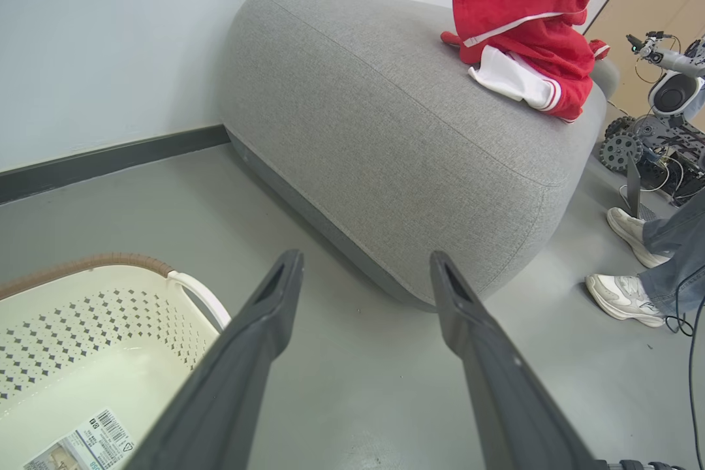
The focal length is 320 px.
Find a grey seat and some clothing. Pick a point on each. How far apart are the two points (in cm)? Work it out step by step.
Grey seat: at (418, 164), depth ≈ 36.9 cm
Clothing: at (536, 62), depth ≈ 39.4 cm
Gap in the image plane ≈ 21.0 cm
Depth gap = 39.4 - 36.9 = 2.5 cm
Straight-line distance = √(gap in the image plane² + depth gap²) = √(21.0² + 2.5²) = 21.1 cm
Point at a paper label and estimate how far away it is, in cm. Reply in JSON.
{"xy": [96, 446], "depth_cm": 31.0}
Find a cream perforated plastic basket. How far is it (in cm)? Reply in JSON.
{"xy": [76, 343], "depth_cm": 32.9}
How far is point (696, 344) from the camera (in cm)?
82.5
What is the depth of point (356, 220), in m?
0.45
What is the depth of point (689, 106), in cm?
141.5
